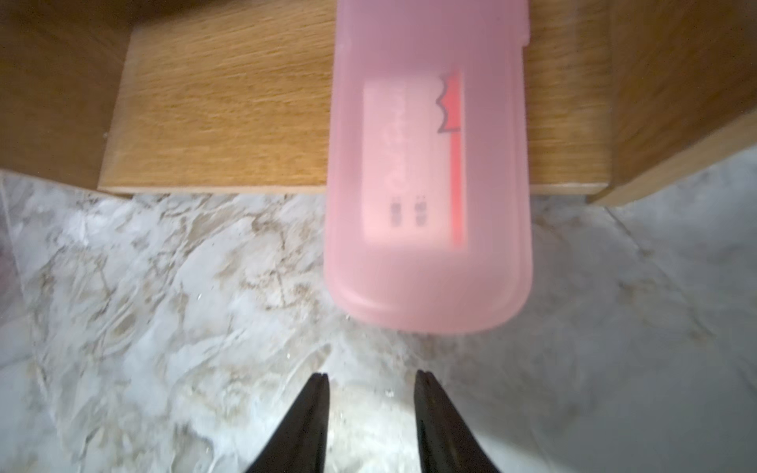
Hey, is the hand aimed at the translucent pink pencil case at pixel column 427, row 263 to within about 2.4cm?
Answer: no
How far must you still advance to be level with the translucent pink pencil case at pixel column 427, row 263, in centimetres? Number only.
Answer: 1.9
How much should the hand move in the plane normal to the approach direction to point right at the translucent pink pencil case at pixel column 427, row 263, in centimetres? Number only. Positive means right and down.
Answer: [1.9, -3.7]
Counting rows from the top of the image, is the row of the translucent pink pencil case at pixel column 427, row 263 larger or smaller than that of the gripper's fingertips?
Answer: smaller
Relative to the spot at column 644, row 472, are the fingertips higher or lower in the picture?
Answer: higher
